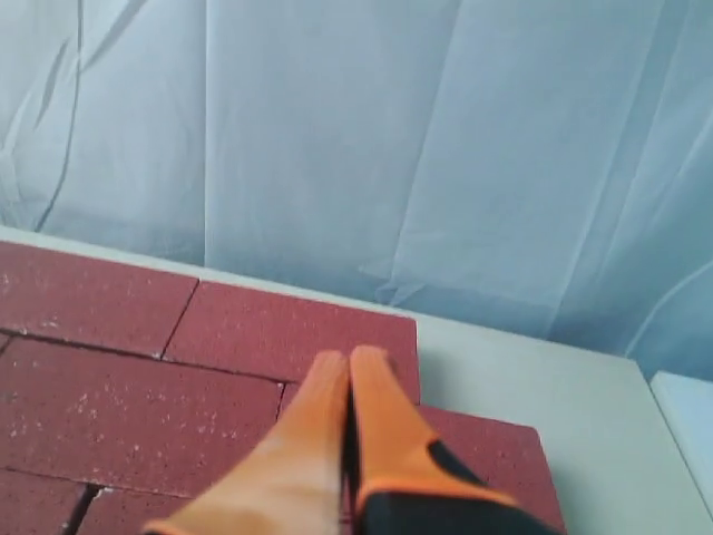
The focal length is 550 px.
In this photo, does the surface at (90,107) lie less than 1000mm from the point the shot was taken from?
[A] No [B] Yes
[B] Yes
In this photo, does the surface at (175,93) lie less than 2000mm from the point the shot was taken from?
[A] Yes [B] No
[A] Yes
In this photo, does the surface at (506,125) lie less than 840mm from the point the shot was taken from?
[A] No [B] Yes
[B] Yes
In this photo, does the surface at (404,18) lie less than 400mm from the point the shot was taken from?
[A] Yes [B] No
[B] No
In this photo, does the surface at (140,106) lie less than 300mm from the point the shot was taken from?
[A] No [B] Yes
[A] No
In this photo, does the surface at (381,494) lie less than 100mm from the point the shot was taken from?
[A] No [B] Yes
[B] Yes
